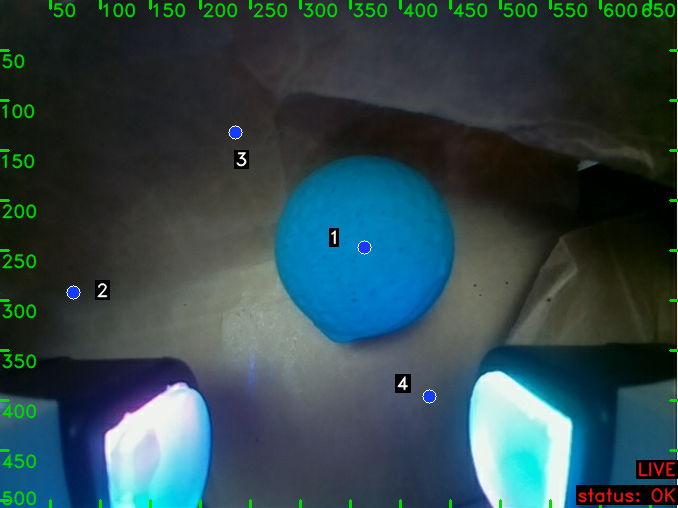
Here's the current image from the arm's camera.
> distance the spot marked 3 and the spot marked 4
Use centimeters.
8.1 centimeters
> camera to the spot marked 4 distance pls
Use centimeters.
9.0 centimeters
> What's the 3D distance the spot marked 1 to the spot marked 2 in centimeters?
8.4 centimeters
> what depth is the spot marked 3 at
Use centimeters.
7.9 centimeters
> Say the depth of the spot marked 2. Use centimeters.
9.5 centimeters
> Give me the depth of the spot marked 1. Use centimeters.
6.5 centimeters
